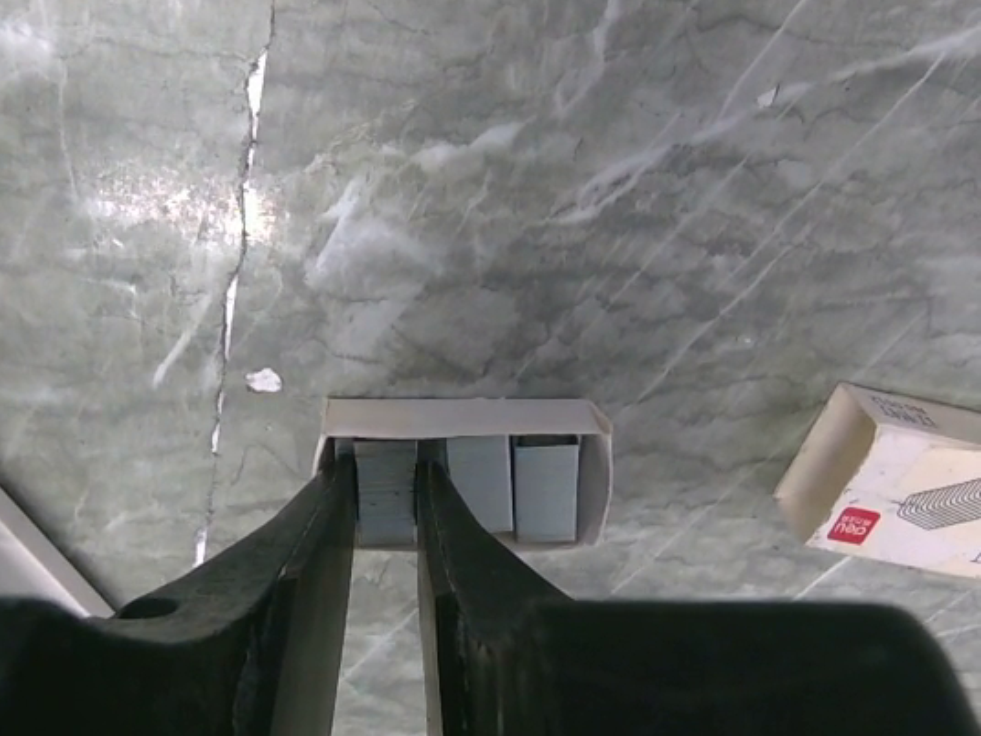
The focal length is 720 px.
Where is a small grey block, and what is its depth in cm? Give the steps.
Position in the image: (544, 469)
Edges: (515, 494), (575, 494)
Span in pixels = 575 − 515 = 60 px
Actual span ≈ 1.2 cm
Depth = focal length × actual span ÷ span in pixels = 720 × 1.2 ÷ 60 = 14.4 cm
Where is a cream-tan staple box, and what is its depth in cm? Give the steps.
Position in the image: (881, 484)
Edges: (873, 558), (907, 398)
Span in pixels = √((907 − 873)² + (558 − 398)²) = 164 px
Actual span ≈ 3.4 cm
Depth = focal length × actual span ÷ span in pixels = 720 × 3.4 ÷ 164 = 14.9 cm
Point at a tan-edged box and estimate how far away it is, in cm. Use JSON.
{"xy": [348, 420], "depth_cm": 14.5}
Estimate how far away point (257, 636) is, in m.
0.061
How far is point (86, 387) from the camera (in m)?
0.149
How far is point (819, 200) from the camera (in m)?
0.129
